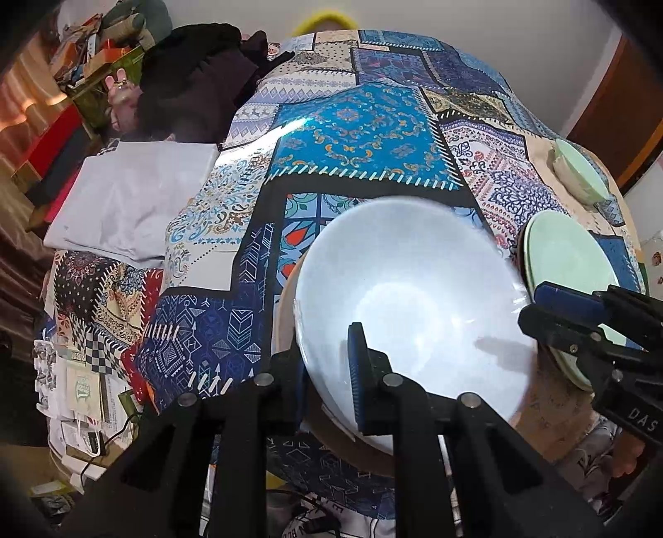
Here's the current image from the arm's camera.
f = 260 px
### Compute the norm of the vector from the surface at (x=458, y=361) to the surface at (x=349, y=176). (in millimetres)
Just about 185 mm.

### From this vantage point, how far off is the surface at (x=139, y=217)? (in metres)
0.366 m, roughly.

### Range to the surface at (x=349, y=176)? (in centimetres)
Close to 23.4 cm.

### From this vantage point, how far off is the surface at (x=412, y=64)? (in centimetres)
Its depth is about 47.4 cm.

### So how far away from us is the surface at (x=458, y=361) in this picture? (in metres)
Approximately 0.133 m.

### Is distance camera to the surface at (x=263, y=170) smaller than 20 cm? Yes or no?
No.

